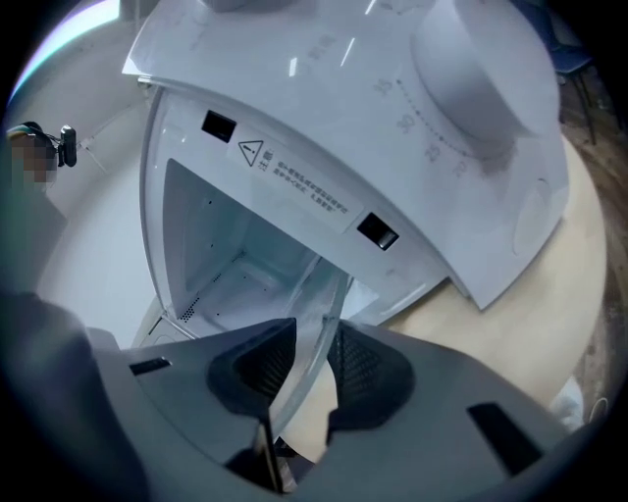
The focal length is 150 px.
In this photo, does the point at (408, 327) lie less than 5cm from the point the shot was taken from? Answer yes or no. No
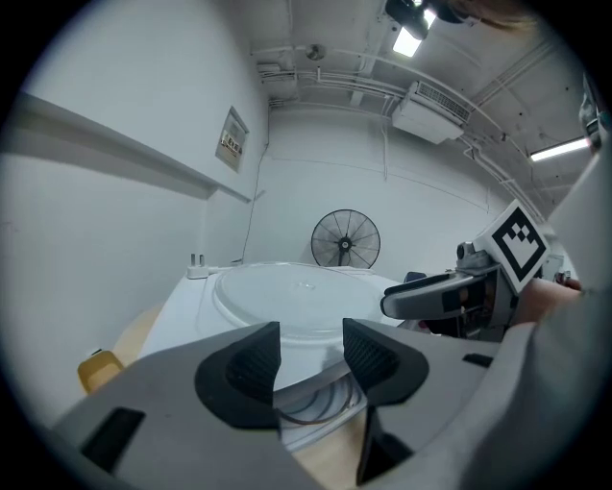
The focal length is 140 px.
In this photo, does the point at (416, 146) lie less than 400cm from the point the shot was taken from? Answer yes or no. Yes
